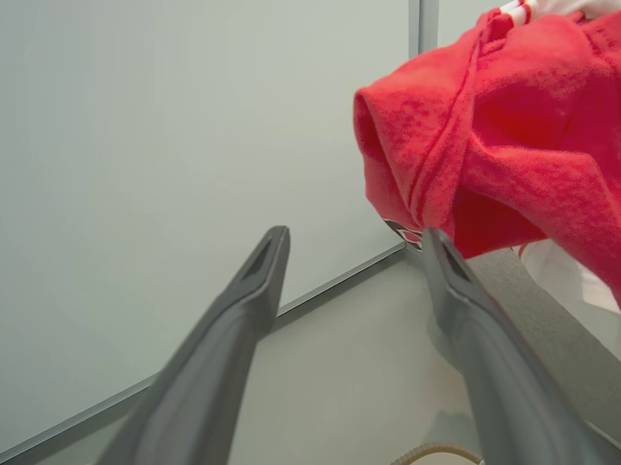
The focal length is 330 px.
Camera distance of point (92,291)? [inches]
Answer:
21.0 in.
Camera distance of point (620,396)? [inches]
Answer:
13.8 in.
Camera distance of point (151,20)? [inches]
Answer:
16.7 in.
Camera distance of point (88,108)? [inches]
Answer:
17.1 in.
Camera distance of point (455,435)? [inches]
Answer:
20.9 in.
